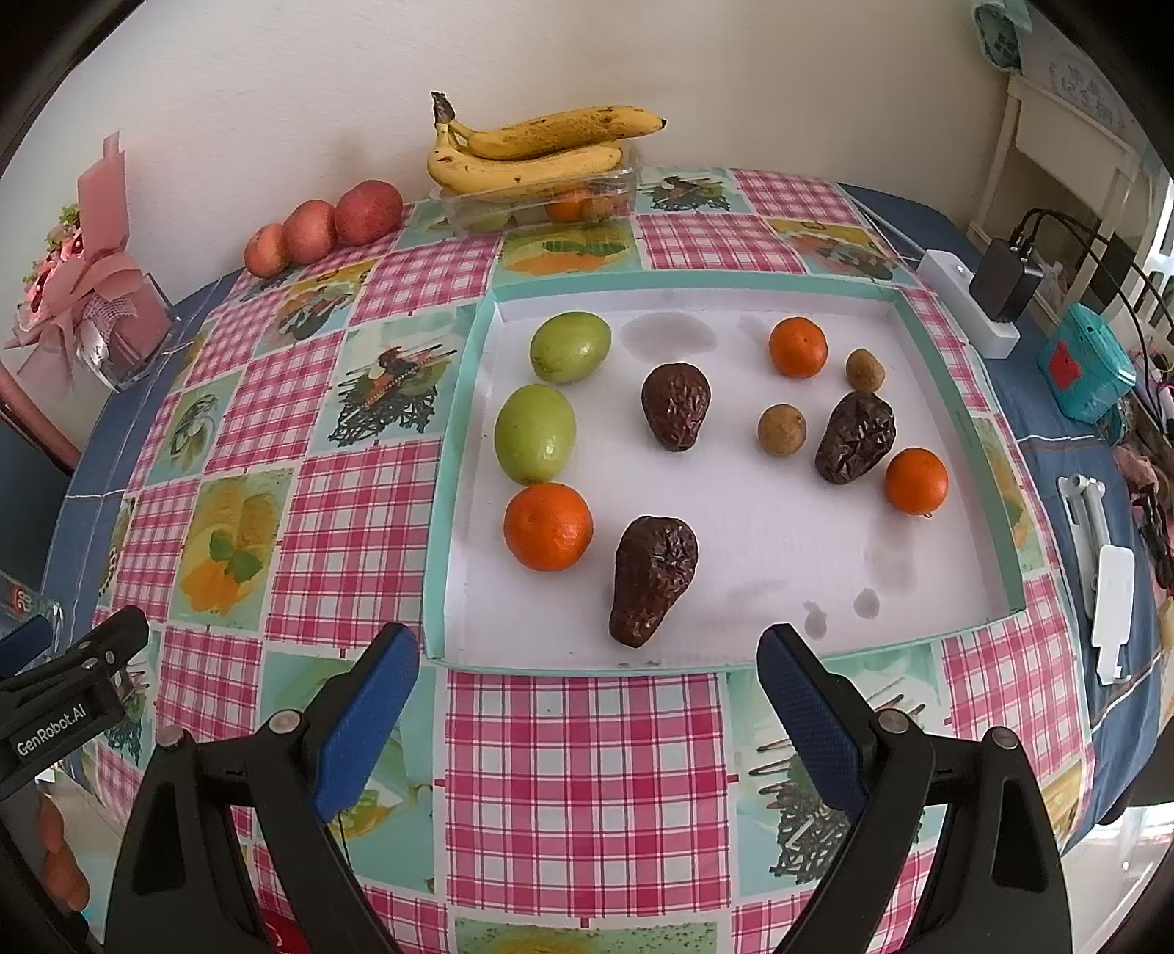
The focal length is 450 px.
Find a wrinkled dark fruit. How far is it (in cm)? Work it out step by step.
Pixel: (658, 548)
Opposite edges: (648, 639), (660, 517)
Span in the image = sqrt((660 - 648)**2 + (639 - 517)**2) = 123 px
Physical span ~ 4.9 cm
Depth = focal length * physical span / span in the image = 450 * 4.9 / 123 = 17.9 cm
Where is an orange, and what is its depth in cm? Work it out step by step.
Pixel: (548, 525)
Opposite edges: (503, 527), (593, 527)
Span in the image = 593 - 503 = 90 px
Physical span ~ 3.7 cm
Depth = focal length * physical span / span in the image = 450 * 3.7 / 90 = 18.5 cm
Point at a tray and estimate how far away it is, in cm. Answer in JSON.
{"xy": [805, 551], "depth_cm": 19.2}
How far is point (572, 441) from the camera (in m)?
0.207
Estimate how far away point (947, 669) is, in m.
0.157
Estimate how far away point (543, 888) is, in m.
0.136
